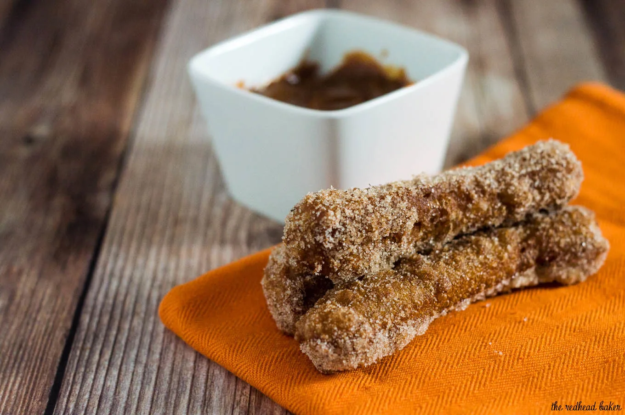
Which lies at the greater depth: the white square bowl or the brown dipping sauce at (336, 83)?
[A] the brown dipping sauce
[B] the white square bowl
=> A
